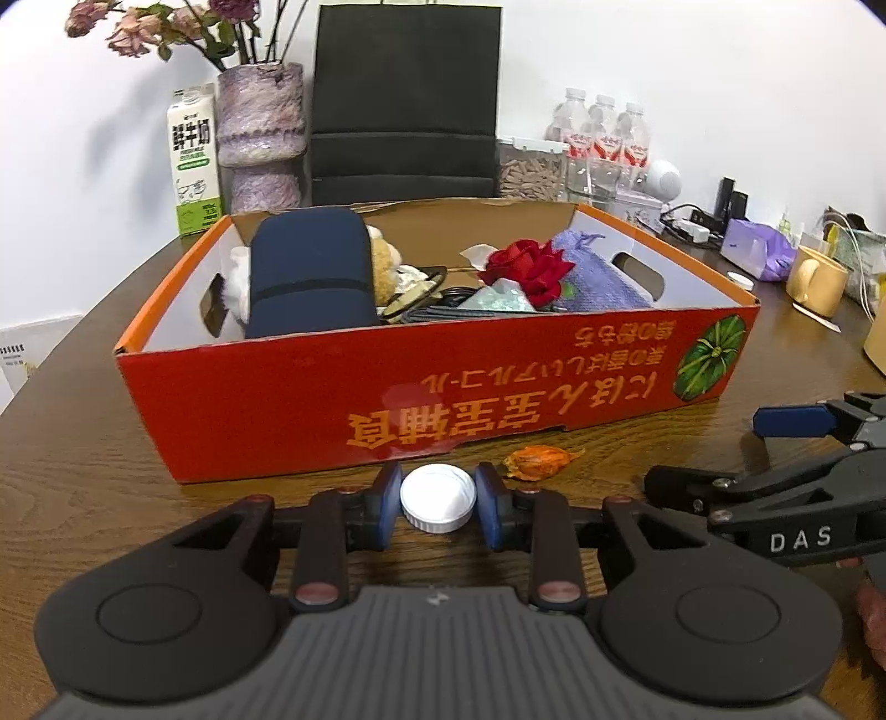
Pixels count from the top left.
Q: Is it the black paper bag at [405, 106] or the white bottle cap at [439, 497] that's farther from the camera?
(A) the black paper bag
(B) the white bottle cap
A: A
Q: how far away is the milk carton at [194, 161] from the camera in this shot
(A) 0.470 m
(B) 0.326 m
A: A
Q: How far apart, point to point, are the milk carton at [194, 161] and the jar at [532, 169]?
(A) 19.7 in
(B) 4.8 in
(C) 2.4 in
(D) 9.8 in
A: A
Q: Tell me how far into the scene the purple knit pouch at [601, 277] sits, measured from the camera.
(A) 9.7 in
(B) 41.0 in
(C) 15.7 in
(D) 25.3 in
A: A
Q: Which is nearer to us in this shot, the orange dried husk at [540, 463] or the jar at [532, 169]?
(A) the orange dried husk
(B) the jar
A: A
